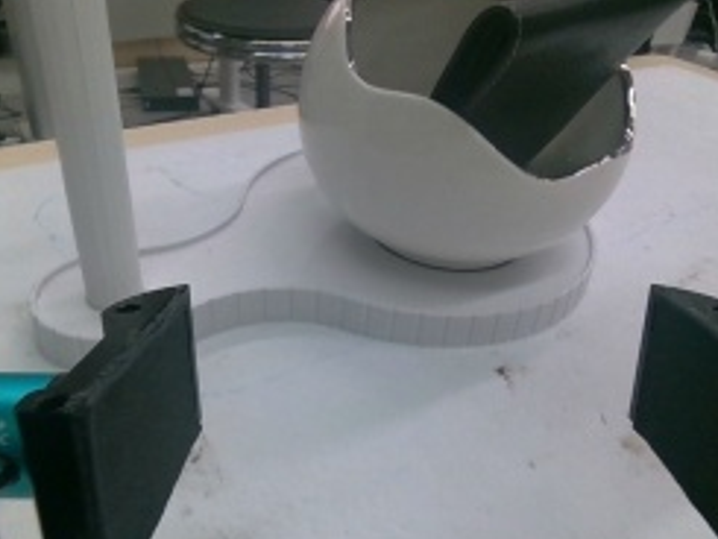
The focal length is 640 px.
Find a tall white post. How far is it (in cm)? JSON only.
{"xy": [74, 80], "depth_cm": 18.2}
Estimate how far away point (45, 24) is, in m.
0.172
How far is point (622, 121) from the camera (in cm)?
25.7
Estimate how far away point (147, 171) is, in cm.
34.4
